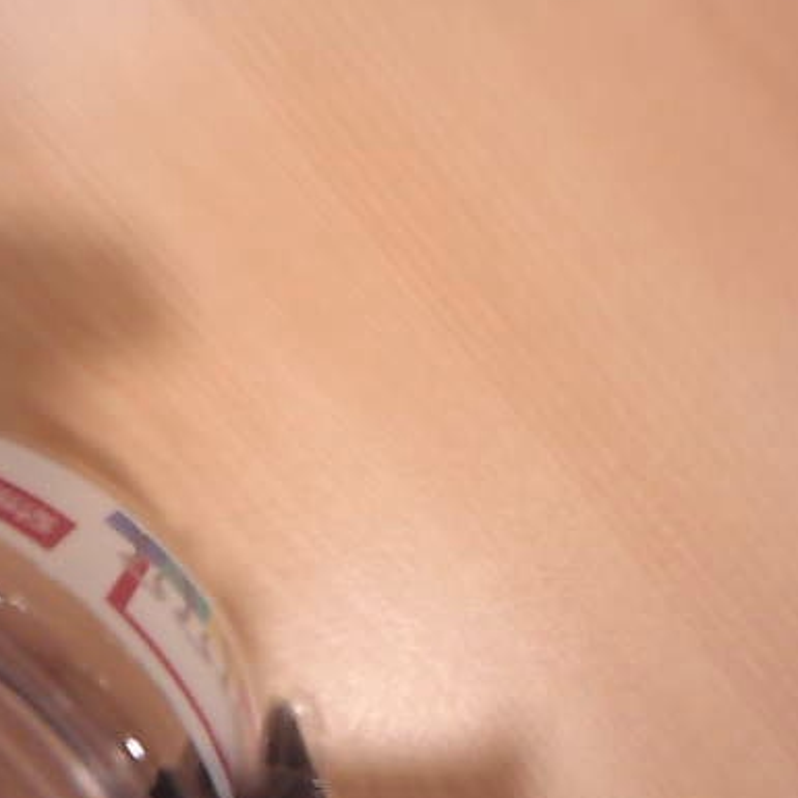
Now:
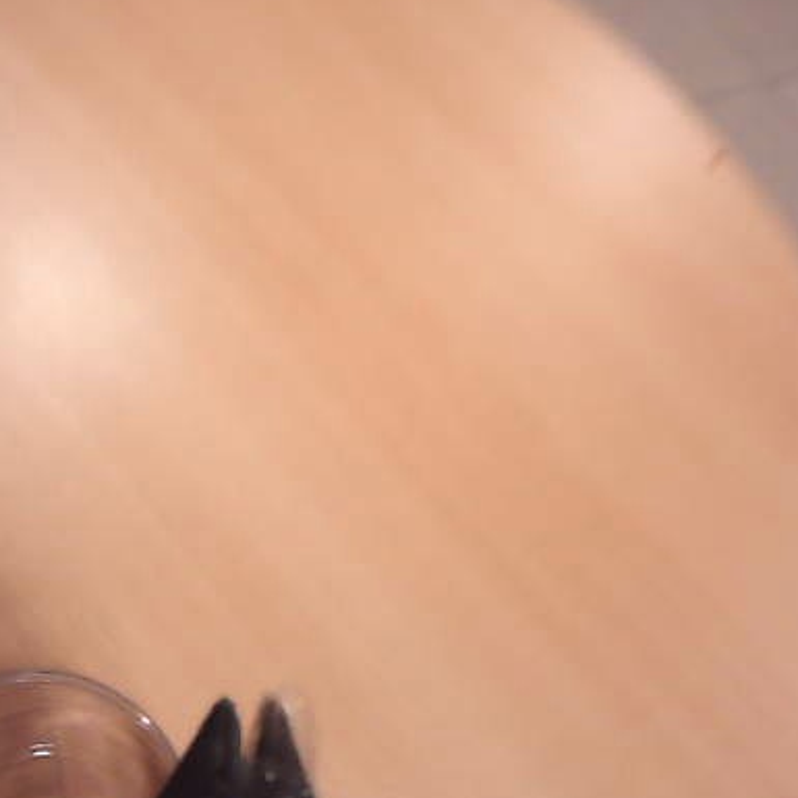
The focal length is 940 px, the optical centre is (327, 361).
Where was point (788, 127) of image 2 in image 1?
out of view
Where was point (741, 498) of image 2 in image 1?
out of view
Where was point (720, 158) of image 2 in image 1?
out of view
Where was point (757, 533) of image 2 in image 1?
out of view
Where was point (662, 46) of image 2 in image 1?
out of view
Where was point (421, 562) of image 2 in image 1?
[647, 124]
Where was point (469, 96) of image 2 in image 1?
out of view
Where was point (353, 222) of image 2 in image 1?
out of view
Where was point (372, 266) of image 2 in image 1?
out of view
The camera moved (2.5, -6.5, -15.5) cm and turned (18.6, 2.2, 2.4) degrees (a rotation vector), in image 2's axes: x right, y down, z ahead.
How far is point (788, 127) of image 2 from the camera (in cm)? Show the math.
Same point in image 1: out of view, so can't triangulate
Estimated depth ≈ 165.6 cm
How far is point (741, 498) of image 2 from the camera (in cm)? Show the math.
Same point in image 1: out of view, so can't triangulate
Estimated depth ≈ 41.1 cm
